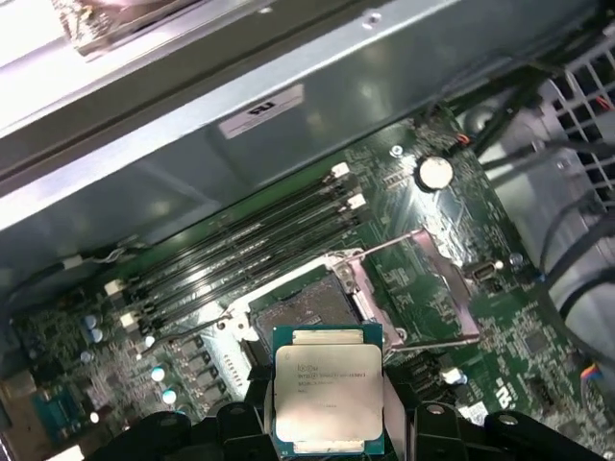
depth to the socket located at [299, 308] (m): 0.232
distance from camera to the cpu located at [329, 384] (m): 0.151
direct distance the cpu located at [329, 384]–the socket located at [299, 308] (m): 0.083
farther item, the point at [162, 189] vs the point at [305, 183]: point at [305, 183]
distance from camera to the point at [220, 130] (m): 0.125
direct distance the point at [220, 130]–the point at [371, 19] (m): 0.059
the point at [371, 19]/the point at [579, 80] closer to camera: point at [371, 19]
